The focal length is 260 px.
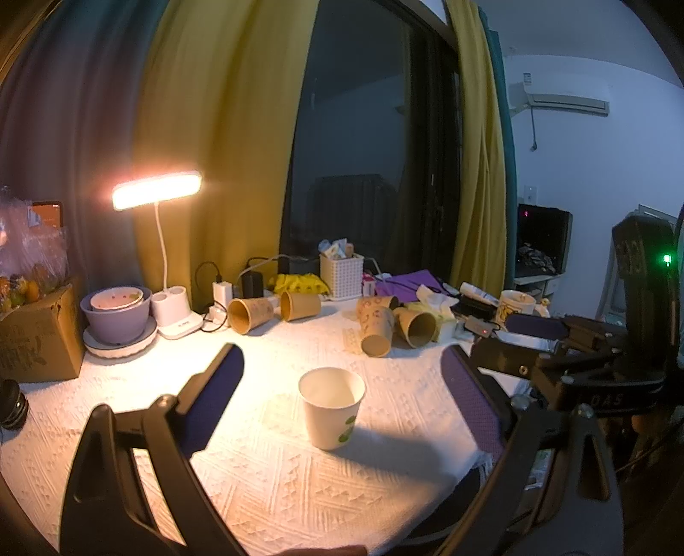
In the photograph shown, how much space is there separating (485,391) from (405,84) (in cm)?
156.5

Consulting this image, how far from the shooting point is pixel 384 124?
1120 millimetres

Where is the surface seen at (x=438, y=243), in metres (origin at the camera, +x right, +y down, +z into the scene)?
(0.492, -0.171, 1.255)

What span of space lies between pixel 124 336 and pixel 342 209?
2.936ft

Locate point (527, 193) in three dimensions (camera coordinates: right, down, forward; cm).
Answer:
(153.7, -69.1, 168.0)

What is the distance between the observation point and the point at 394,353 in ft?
1.541

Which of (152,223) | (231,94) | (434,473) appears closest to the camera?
(434,473)

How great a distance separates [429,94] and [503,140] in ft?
1.505

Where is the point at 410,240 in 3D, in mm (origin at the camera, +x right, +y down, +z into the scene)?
(359, -192, 1329)

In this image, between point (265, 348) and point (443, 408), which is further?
point (265, 348)

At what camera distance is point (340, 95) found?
930 millimetres

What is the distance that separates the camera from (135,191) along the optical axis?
0.288m

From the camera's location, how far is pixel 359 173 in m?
1.082

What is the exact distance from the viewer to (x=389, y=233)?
1282 millimetres

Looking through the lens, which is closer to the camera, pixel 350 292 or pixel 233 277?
pixel 233 277

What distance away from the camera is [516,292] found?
0.567m

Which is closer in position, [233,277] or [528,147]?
[233,277]

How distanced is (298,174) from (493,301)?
2.472 ft

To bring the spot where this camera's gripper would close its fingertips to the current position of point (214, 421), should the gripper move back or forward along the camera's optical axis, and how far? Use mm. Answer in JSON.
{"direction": "back", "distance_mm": 51}

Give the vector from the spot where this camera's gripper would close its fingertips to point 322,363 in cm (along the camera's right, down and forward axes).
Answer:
(-3.2, 11.3, 30.3)

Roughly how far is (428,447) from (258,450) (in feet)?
0.656

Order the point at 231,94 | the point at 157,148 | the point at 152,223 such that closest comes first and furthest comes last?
the point at 157,148 → the point at 152,223 → the point at 231,94

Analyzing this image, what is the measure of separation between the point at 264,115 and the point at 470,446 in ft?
2.354

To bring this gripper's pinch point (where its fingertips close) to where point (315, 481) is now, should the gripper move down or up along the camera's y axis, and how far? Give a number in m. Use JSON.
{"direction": "down", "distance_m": 0.175}

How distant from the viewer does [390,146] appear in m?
1.176

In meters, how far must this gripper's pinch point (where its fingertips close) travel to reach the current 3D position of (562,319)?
0.195

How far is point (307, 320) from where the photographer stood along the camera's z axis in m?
0.595
